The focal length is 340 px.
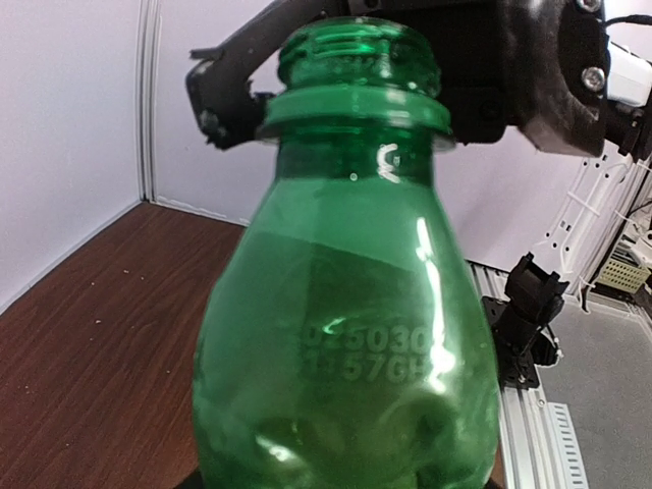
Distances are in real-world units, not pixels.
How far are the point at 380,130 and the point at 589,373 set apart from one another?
24.38 inches

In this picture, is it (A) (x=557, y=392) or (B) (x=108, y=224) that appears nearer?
(A) (x=557, y=392)

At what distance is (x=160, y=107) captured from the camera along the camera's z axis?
612 millimetres

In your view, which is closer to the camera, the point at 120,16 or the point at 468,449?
the point at 468,449

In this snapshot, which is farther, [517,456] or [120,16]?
[120,16]

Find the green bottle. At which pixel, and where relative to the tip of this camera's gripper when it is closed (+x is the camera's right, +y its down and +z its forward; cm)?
(346,335), offset (0.1, -4.1, -4.1)

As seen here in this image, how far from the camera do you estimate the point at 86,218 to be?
52.9cm

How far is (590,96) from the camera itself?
0.070 m

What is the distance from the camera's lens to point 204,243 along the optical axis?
58.0cm

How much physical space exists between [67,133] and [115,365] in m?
0.394

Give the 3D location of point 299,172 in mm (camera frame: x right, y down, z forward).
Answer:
(-7, -15, 63)

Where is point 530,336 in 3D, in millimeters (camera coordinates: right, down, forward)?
(291, 122, 445)

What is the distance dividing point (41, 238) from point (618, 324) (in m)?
1.159

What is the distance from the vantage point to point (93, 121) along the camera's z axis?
0.481 m

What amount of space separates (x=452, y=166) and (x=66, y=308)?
0.679 m

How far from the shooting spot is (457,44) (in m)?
0.091

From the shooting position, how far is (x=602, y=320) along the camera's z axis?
1.935ft

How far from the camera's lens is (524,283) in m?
0.419
